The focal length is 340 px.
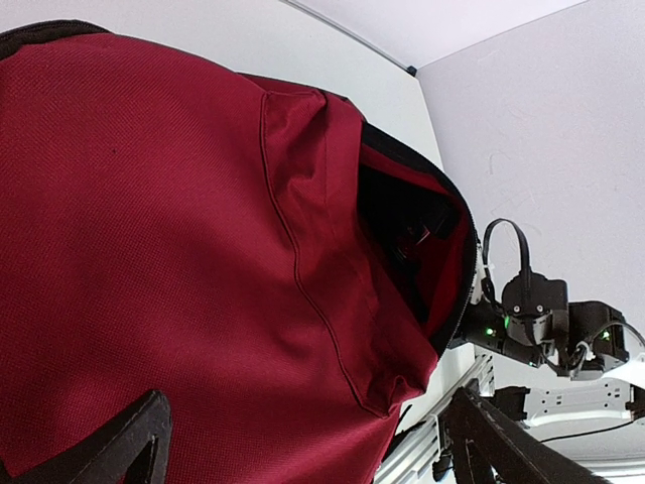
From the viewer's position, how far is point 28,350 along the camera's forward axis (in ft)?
0.27

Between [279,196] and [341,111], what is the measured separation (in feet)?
0.21

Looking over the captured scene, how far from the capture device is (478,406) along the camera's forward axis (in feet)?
0.26

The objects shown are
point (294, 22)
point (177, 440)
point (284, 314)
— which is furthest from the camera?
point (294, 22)

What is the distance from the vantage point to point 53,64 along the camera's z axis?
0.286 feet

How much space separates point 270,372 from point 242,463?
1.86 inches

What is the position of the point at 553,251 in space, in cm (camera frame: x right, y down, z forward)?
(51.7, 3.4, 61.6)

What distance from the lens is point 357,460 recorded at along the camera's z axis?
173 mm

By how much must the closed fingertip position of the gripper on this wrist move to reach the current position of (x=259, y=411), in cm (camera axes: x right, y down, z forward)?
(-2.5, 3.0, 5.0)

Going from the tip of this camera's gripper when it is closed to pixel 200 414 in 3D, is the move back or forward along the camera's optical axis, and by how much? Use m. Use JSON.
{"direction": "forward", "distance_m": 0.030}

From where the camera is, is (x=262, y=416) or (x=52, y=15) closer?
(x=262, y=416)

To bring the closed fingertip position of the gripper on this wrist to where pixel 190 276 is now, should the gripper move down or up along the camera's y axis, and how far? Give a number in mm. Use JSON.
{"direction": "up", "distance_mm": 34}

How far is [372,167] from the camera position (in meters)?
0.25

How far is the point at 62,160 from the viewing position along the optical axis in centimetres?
9.7

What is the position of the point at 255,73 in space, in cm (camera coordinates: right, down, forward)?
(-7.2, -20.1, 38.8)

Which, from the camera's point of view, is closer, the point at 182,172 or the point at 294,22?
the point at 182,172

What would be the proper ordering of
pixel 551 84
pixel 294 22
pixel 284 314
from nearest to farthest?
pixel 284 314 → pixel 294 22 → pixel 551 84

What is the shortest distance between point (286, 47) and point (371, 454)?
48.5 centimetres

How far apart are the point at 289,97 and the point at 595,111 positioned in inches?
28.16

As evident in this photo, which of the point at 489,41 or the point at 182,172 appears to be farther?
the point at 489,41

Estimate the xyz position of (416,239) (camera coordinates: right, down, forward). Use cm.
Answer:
(8.1, 0.3, 26.2)

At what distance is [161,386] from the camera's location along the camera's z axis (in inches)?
4.66

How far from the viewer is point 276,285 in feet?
0.60

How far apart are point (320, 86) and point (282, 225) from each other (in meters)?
0.36

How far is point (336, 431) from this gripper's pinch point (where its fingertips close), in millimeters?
93

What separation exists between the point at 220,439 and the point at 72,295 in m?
0.08

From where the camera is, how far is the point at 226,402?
0.14m
